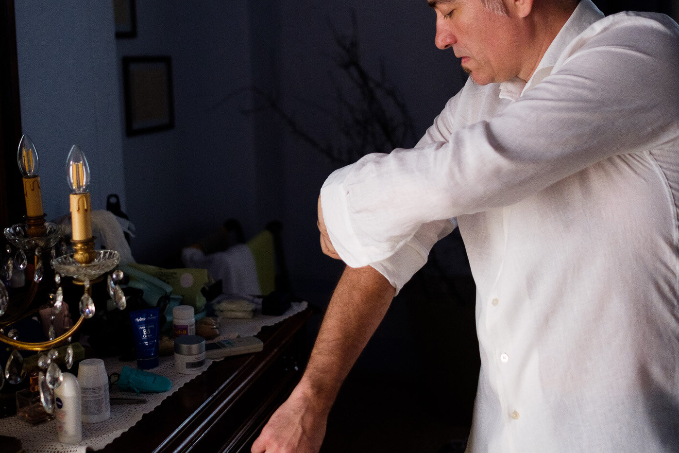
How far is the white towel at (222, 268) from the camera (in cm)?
320.1
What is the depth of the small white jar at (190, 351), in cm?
184.6
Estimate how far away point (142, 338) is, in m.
1.879
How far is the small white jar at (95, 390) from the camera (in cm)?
156.7
